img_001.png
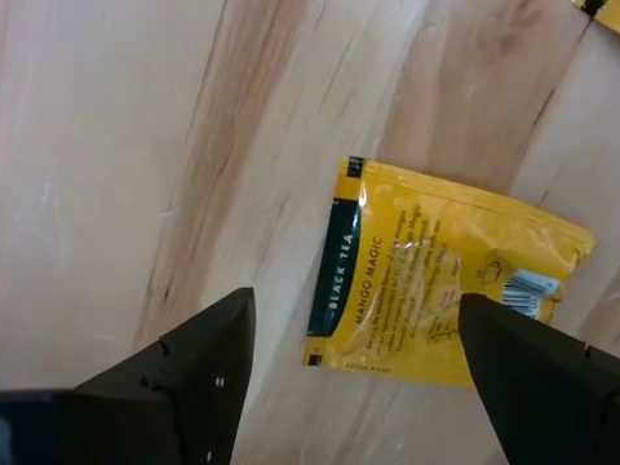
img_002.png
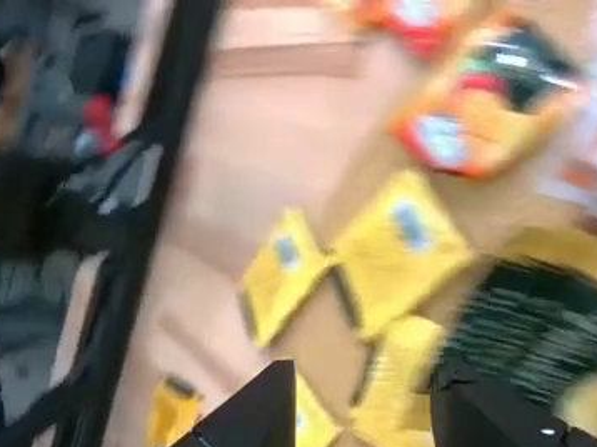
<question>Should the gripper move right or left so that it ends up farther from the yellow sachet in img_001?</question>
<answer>left</answer>
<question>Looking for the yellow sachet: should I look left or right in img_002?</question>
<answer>right</answer>
